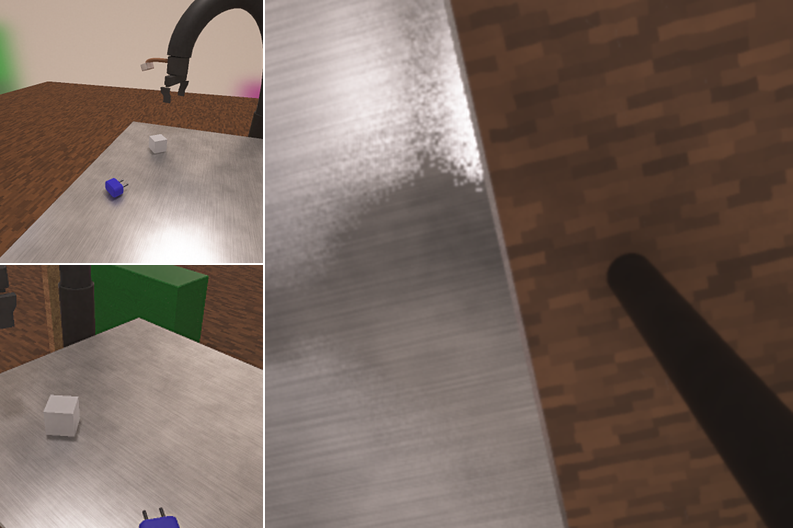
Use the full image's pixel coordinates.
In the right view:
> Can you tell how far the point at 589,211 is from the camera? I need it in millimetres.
1183
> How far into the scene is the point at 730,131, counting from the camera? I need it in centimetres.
116.5
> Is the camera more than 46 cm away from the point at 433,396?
nope
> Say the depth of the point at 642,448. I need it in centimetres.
135.7
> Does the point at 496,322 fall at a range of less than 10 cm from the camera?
nope
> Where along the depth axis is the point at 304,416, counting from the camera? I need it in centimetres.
22.4
